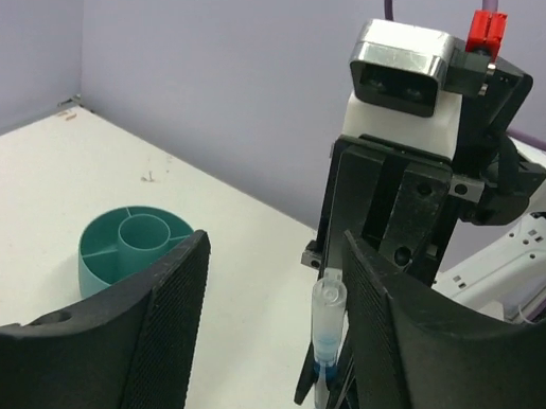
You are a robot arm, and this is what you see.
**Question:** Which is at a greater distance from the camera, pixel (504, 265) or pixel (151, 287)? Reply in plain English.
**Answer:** When pixel (504, 265) and pixel (151, 287) are compared by camera distance, the farther is pixel (504, 265).

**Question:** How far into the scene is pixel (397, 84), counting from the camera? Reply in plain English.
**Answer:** The depth of pixel (397, 84) is 0.185m.

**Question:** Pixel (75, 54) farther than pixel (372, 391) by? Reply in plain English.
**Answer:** Taking pixel (372, 391) as the reference, pixel (75, 54) is farther away by 0.781m.

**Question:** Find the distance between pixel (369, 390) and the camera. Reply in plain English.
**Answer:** The camera is separated from pixel (369, 390) by 0.102m.

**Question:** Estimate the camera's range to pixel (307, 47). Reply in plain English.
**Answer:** From the viewpoint of this photo, pixel (307, 47) is 0.696m away.

